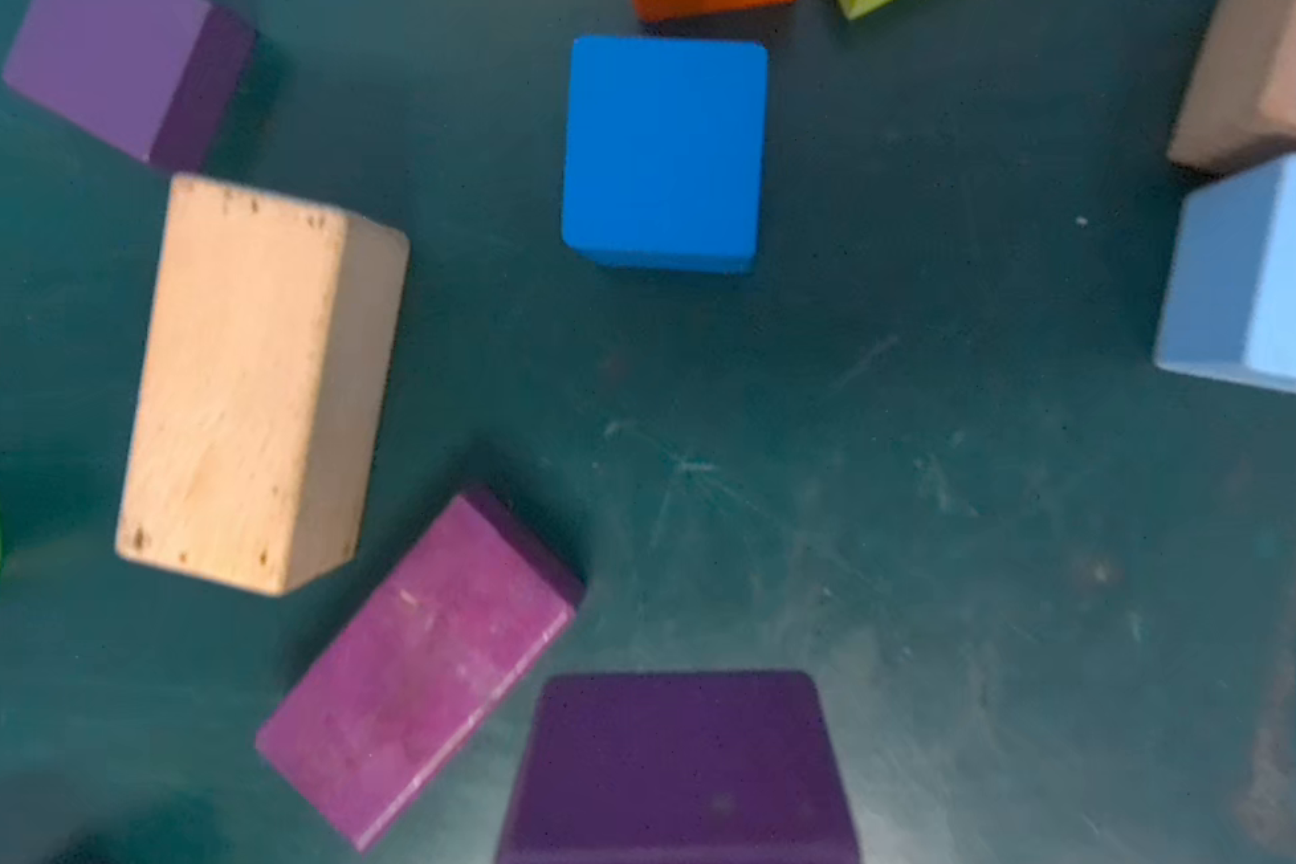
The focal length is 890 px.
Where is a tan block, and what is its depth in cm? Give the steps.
Pixel: (282, 276)
Edges: (226, 582), (294, 200)
Size in pixels = √((294 - 226)² + (582 - 200)²) = 388 px
Physical size ≈ 5.8 cm
Distance = focal length × physical size / size in pixels = 890 × 5.8 / 388 = 13.3 cm
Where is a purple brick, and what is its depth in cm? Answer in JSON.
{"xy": [680, 855], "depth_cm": 7.2}
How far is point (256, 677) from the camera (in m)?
0.177
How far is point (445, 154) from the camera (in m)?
0.166
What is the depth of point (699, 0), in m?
0.154
